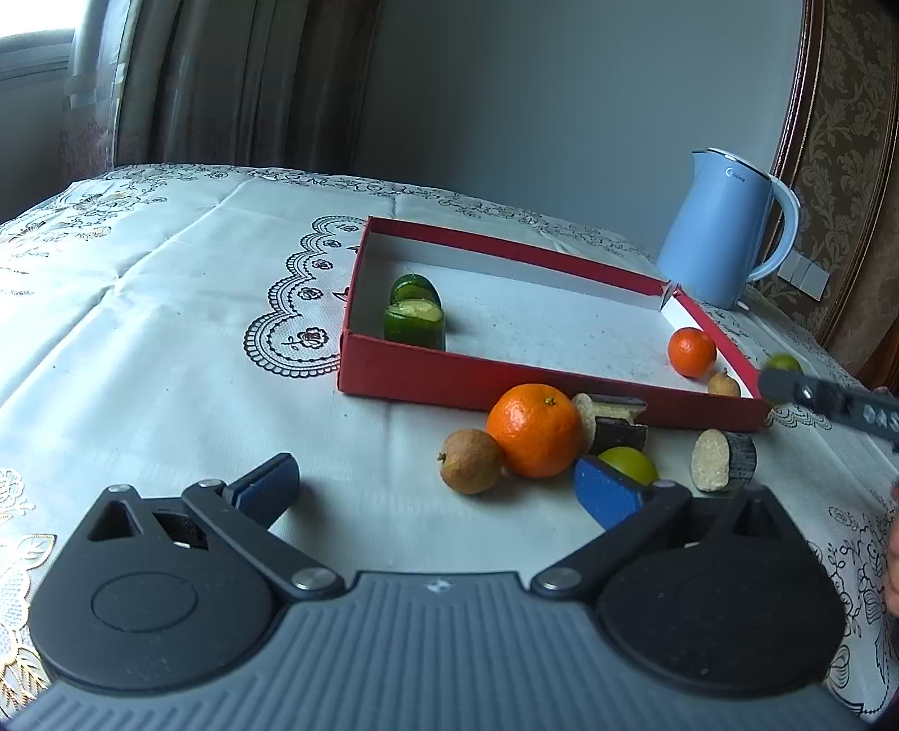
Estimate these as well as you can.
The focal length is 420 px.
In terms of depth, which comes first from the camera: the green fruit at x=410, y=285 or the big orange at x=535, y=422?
the big orange

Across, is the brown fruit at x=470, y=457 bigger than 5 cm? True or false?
false

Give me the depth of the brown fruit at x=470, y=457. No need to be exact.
16 cm

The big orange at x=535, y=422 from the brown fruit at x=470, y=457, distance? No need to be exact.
3 cm

